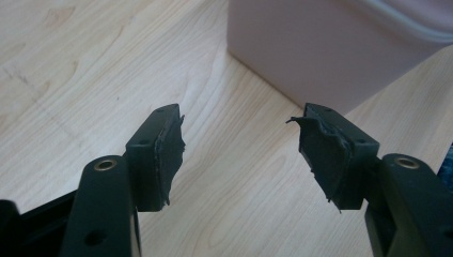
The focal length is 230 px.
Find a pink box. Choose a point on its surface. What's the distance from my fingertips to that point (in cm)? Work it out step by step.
Where the fingertips would meet: pixel (236, 118), depth: about 10.8 cm
Pink box: pixel (330, 49), depth: about 16.3 cm
Forward = object depth - fingertip depth = 16.3 - 10.8 = 5.5 cm
Right of the fingertips: about 6.9 cm
Down from the fingertips: about -5.1 cm
Total distance = sqrt(forward^2 + right^2 + down^2) = sqrt(5.5^2 + 6.9^2 + (-5.1)^2) = 10.2 cm
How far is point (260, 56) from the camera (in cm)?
22.1
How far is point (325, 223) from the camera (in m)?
0.205
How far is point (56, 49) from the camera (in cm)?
24.6
